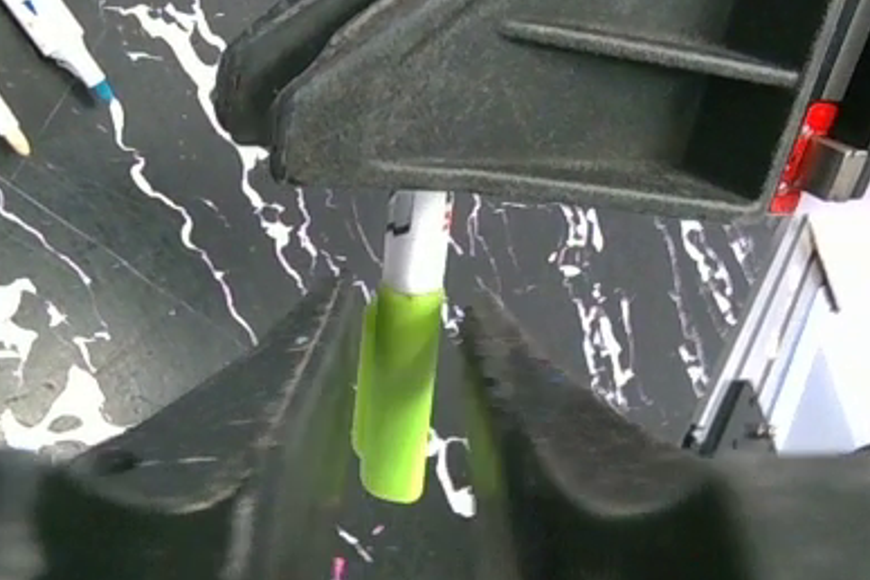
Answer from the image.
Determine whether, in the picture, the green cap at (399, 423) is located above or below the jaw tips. Below.
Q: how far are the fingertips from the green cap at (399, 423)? About 0.8 inches.
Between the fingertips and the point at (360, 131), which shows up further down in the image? The fingertips.
